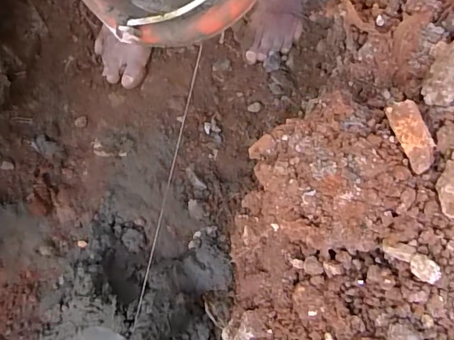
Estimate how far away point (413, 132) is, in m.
0.219
